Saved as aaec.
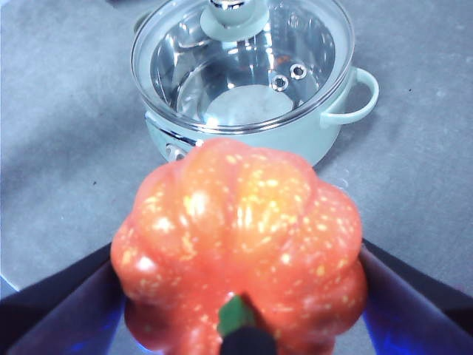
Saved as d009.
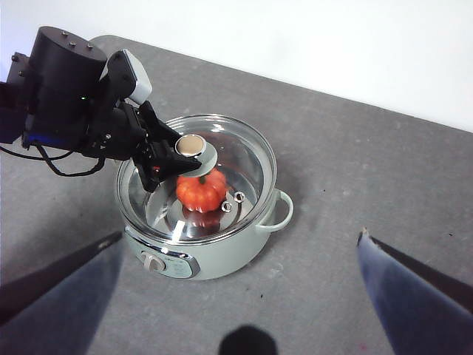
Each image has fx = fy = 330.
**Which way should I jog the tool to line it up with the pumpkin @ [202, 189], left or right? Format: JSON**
{"estimate": "left"}

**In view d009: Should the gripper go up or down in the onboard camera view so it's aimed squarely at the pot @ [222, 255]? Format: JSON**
{"estimate": "down"}

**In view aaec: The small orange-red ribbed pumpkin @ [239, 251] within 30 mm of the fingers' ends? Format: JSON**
{"estimate": false}

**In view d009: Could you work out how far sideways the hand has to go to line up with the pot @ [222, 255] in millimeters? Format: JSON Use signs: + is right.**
{"right_mm": -27}

